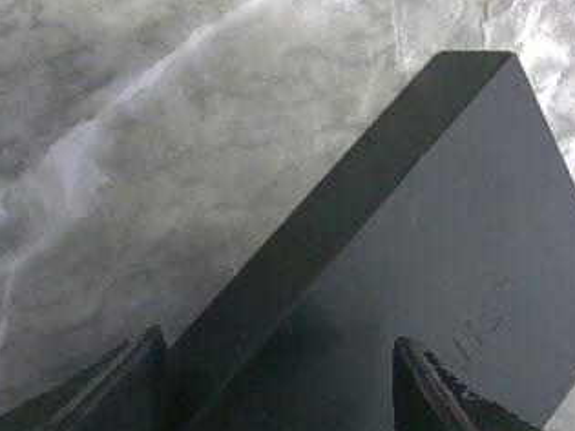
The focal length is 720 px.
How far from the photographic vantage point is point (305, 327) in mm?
151

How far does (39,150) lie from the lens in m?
0.14

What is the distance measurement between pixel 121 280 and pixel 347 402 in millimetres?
58

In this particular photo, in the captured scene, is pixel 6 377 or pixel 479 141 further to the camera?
pixel 479 141

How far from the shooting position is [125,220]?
15.1cm

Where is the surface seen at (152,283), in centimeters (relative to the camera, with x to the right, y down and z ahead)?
(-3.0, 1.5, 15.7)

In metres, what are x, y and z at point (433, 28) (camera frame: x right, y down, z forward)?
(0.038, -0.048, 0.187)

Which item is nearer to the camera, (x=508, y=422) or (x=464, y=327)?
(x=508, y=422)

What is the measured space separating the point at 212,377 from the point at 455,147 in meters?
0.08

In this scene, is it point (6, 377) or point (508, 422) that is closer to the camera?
point (508, 422)

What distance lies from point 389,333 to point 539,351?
0.189 feet

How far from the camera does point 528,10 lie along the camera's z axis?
20.5cm

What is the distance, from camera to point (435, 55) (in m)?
0.19

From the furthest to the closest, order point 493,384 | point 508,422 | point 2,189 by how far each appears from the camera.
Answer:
point 493,384 → point 2,189 → point 508,422

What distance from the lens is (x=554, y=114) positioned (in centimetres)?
21.9

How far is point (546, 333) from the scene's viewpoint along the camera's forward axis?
19.6 centimetres

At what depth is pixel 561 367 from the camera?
7.99 inches

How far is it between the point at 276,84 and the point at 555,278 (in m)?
0.09

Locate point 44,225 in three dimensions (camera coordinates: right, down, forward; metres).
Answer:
(-0.048, 0.002, 0.142)

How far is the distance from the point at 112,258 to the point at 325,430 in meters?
0.06

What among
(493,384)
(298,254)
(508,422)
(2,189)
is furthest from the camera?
(493,384)

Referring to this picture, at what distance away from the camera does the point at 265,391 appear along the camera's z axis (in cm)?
14.9
